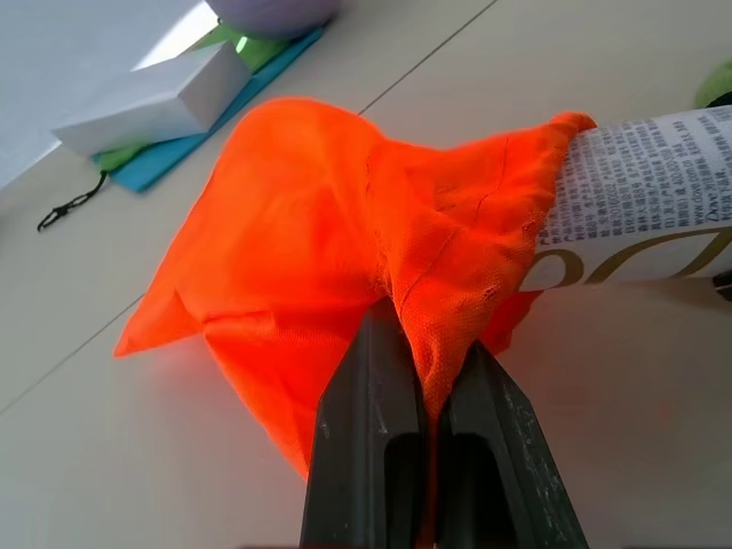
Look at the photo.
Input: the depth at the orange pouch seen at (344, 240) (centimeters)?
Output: Close to 10.7cm.
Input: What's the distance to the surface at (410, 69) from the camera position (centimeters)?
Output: 27.3cm or so.
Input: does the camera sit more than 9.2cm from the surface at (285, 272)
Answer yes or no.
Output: Yes.
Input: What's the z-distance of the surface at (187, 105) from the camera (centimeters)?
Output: Estimated at 33.6cm.
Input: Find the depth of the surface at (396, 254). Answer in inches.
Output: 3.2in or so.
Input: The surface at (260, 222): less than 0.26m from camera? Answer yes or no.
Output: Yes.
